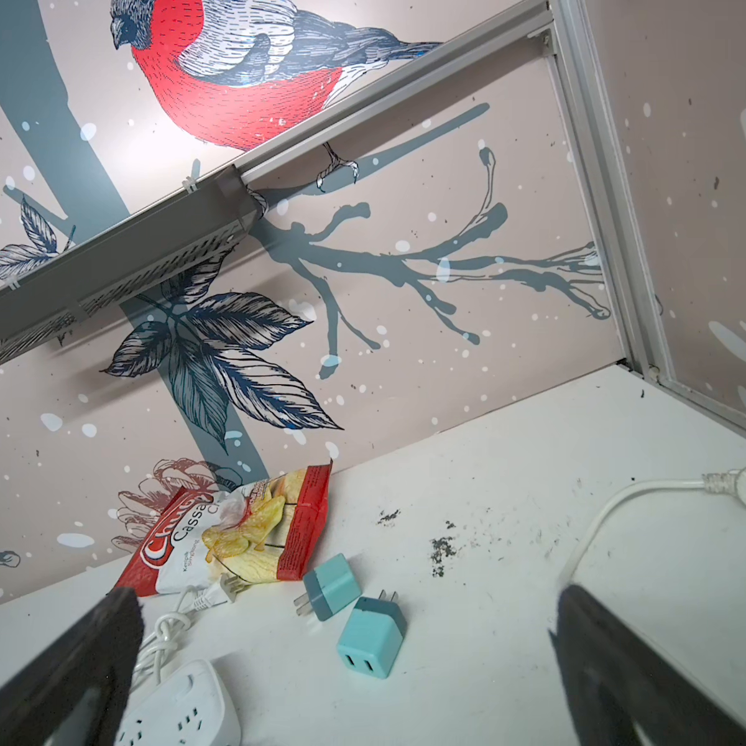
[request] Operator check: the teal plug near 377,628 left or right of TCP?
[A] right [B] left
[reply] A
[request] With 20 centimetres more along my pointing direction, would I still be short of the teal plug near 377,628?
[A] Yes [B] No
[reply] B
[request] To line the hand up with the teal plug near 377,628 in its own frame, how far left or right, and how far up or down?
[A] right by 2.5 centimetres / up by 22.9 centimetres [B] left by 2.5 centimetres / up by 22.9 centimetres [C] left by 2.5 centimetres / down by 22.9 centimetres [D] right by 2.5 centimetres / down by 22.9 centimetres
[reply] D
